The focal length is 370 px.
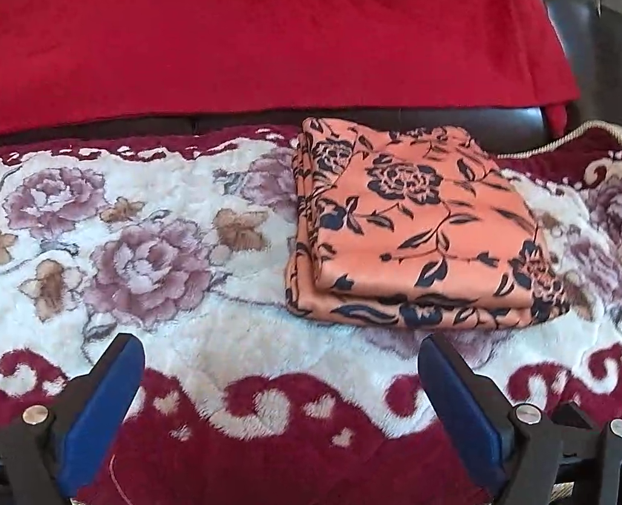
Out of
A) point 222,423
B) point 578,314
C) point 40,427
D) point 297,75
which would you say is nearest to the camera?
point 40,427

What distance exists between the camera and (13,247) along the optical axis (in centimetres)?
30.0

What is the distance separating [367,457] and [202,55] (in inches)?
22.51

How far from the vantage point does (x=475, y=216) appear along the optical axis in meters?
0.30

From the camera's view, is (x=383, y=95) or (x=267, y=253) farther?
(x=383, y=95)

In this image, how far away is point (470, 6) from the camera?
0.52 metres

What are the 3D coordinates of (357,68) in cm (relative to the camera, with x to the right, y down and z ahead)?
(7.9, -29.2, 53.8)

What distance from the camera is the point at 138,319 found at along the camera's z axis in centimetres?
27.4

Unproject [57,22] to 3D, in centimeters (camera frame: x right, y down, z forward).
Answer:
(-44.6, -41.0, 45.2)

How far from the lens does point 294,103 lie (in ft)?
1.78

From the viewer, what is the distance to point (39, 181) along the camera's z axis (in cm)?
37.4

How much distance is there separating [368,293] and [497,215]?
0.15 meters

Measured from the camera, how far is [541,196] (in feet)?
1.63

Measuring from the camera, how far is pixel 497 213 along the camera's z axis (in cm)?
30.5

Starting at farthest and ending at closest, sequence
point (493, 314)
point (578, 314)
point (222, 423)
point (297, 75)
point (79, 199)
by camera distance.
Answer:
point (297, 75)
point (79, 199)
point (578, 314)
point (493, 314)
point (222, 423)

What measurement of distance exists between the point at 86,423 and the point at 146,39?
611mm

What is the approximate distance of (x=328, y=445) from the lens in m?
0.22

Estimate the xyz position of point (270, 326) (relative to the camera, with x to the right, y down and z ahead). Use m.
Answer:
(-0.030, 0.056, 0.274)

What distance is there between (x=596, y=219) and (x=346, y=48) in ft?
1.68

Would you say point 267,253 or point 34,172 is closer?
point 267,253

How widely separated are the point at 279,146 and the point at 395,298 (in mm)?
274

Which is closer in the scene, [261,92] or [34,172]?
[34,172]

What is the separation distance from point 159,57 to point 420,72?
0.43m
